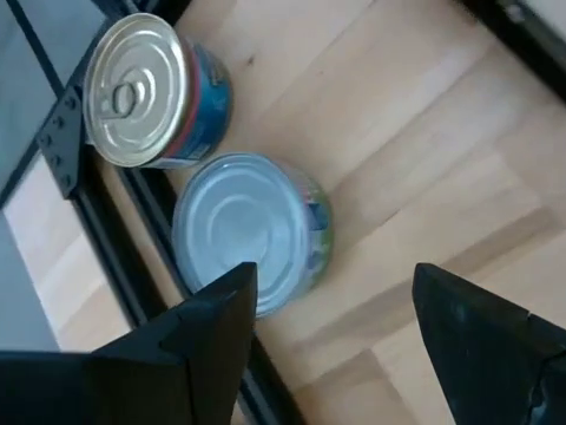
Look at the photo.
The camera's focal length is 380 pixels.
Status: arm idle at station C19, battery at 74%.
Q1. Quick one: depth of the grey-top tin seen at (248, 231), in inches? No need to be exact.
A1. 7

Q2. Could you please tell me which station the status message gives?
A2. C19

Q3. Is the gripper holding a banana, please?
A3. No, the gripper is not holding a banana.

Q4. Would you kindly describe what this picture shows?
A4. Two cans sit on a light wooden surface beside a black metal frame, with dark gripper fingers at the bottom of the view.

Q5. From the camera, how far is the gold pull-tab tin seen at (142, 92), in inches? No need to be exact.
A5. 8

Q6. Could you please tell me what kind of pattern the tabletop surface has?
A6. Wood grain

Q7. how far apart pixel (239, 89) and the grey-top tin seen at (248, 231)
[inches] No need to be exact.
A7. 4

